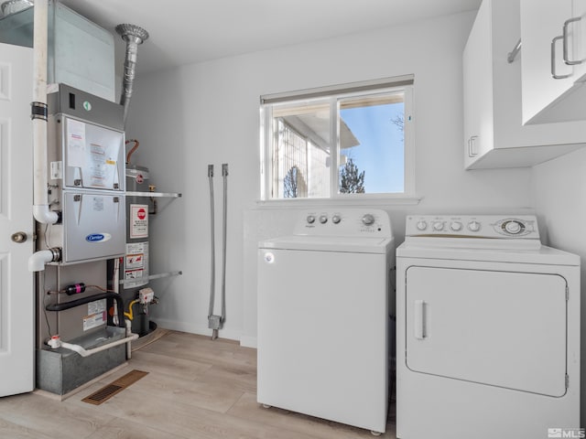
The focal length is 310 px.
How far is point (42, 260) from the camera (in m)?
1.654
